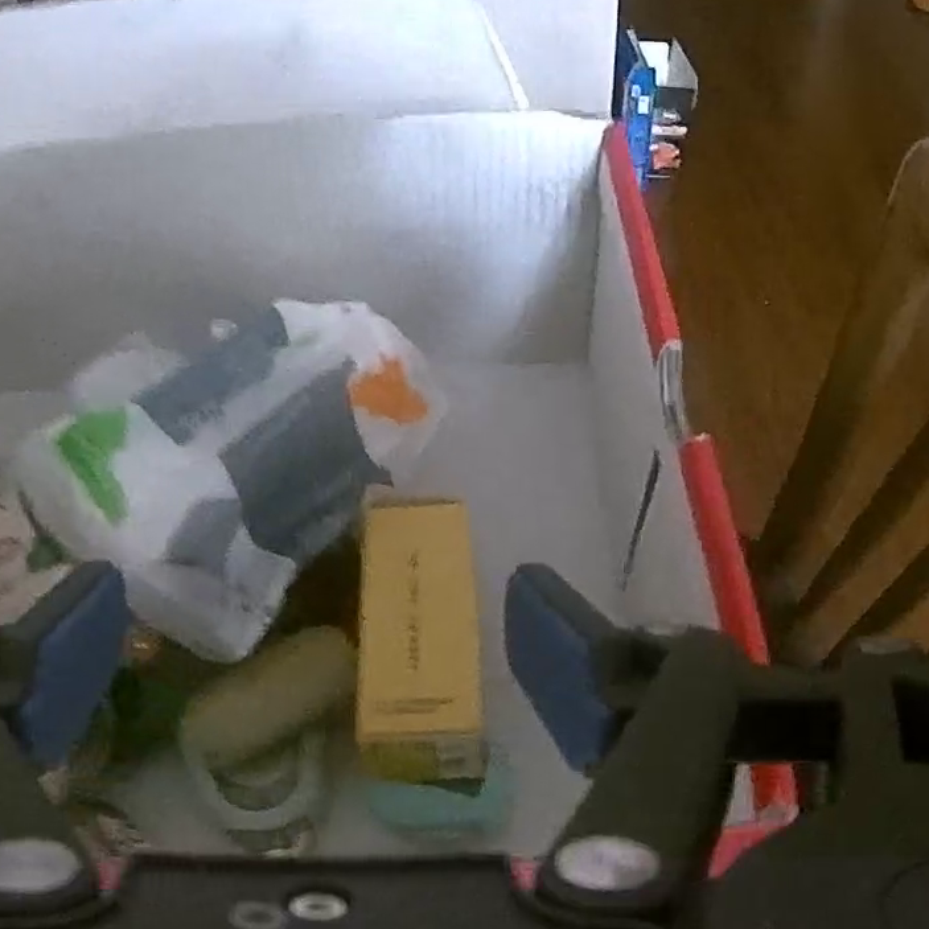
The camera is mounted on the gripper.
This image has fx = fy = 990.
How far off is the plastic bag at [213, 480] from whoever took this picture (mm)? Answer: 240 millimetres.
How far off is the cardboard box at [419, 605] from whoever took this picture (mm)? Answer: 242 millimetres.
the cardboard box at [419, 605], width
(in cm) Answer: 3.0 centimetres.
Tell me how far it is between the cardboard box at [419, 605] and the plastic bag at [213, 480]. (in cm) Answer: 6.1 centimetres.
